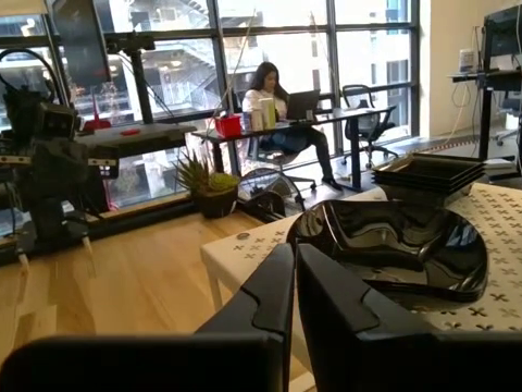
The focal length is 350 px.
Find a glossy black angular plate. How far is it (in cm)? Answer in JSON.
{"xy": [411, 248], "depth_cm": 17.1}
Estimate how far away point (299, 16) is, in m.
3.883
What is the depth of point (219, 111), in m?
3.639
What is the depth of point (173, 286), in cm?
49.7
